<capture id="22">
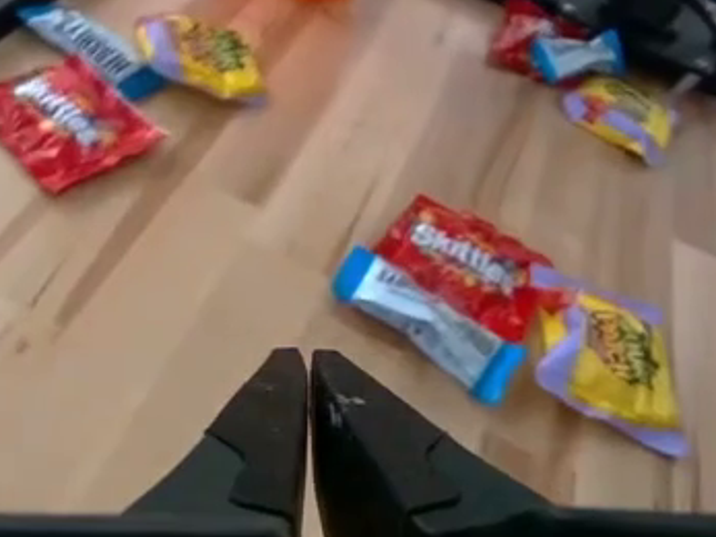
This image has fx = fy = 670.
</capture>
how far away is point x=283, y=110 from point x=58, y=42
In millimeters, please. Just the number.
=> 136
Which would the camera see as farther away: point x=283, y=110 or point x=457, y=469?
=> point x=283, y=110
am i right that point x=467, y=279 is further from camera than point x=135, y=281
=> yes
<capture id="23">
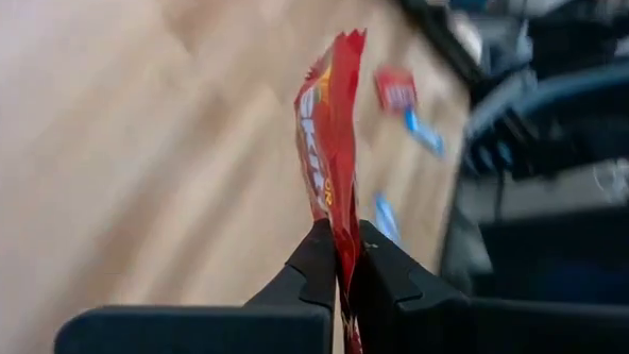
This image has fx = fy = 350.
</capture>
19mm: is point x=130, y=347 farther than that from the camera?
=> yes
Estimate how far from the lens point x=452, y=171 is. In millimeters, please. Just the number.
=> 609
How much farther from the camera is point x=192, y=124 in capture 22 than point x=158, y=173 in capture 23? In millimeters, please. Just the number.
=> 49
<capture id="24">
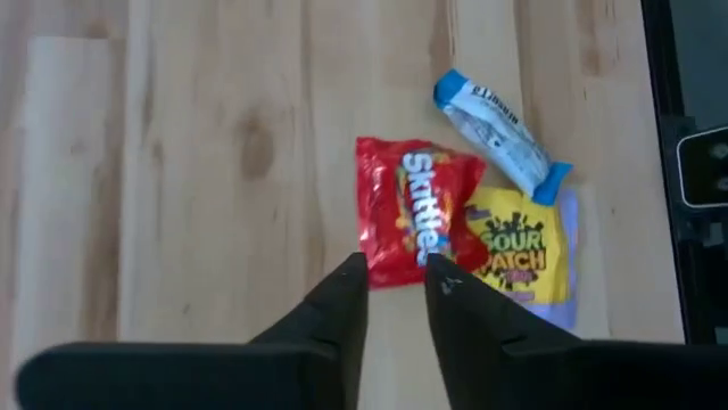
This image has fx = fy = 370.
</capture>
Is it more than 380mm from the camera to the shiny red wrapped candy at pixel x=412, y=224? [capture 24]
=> no
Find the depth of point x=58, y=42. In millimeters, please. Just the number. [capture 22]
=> 359
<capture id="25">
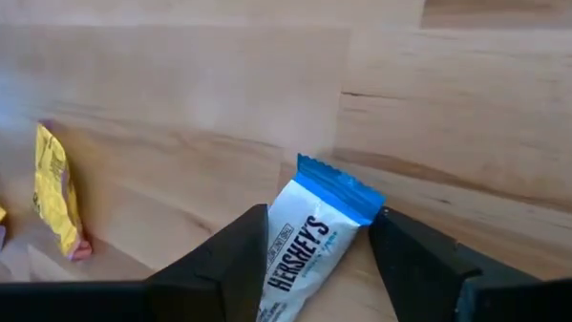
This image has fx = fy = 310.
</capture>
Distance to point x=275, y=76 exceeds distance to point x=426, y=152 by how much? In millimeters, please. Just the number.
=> 22
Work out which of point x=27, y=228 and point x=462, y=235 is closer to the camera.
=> point x=462, y=235
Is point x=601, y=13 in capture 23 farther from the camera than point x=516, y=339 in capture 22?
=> yes
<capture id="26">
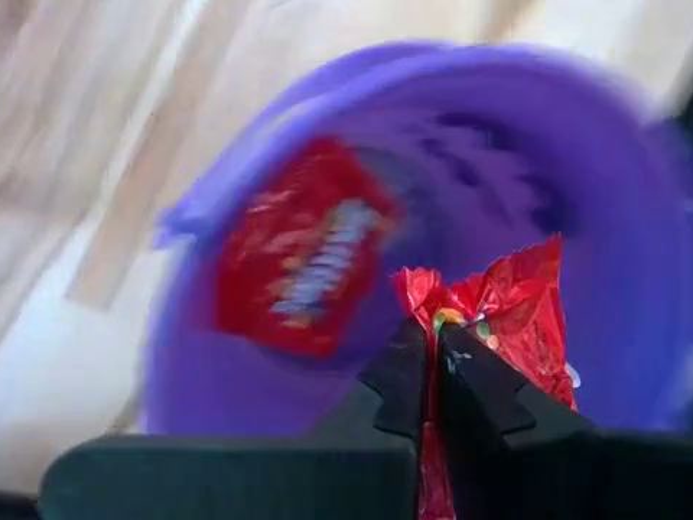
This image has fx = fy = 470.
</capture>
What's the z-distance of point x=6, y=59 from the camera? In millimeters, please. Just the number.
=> 162
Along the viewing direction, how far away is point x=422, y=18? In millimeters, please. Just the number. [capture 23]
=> 642
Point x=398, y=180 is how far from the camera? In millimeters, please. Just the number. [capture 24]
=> 195
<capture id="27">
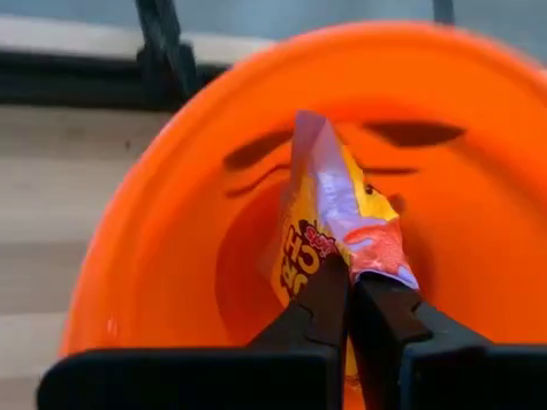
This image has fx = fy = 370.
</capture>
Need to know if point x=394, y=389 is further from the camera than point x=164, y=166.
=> no
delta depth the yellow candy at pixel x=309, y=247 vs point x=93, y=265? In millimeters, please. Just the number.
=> 33
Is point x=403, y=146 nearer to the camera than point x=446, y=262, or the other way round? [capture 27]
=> point x=403, y=146
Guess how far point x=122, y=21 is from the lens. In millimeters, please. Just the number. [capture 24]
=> 190
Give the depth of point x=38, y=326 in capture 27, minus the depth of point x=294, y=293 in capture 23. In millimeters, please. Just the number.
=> 121
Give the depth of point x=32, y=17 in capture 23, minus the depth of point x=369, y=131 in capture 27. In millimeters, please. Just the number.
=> 142
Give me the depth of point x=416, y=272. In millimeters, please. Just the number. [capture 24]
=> 193
